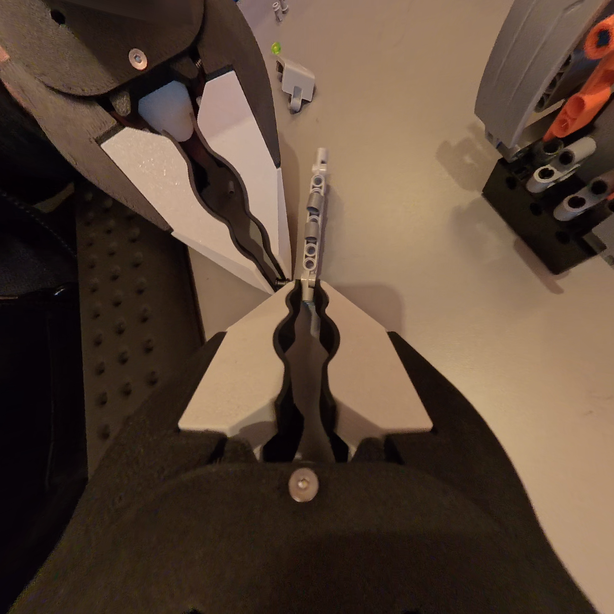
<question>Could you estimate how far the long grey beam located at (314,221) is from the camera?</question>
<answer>145 millimeters</answer>
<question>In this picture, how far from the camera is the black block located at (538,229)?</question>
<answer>116 millimeters</answer>
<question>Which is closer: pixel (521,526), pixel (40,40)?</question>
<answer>pixel (521,526)</answer>
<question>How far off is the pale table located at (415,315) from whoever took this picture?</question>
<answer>140 millimeters</answer>
